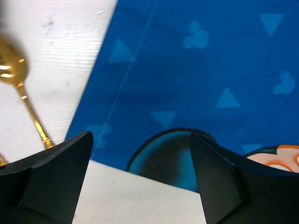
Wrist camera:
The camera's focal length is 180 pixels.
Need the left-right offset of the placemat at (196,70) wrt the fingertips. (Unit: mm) right 71 mm
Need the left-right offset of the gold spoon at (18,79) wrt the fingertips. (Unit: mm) left 147 mm
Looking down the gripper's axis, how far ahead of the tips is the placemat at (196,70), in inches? about 4.7 in
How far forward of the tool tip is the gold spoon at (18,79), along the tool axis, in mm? about 85 mm
